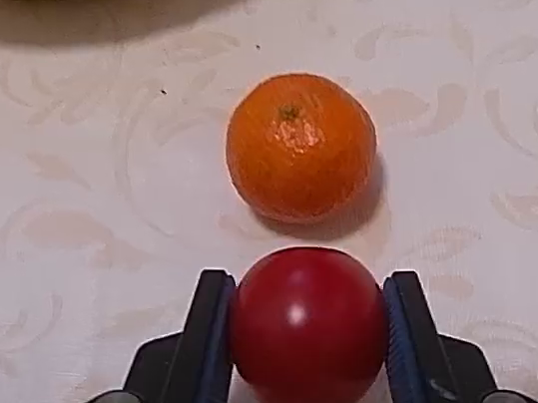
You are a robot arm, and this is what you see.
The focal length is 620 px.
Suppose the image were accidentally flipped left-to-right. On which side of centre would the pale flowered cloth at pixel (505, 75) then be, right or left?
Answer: left
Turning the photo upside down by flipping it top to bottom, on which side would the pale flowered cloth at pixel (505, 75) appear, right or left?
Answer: right
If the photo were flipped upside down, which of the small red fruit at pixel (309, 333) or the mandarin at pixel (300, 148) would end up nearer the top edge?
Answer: the small red fruit
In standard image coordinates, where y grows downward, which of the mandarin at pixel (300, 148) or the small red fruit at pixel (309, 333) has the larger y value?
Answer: the small red fruit
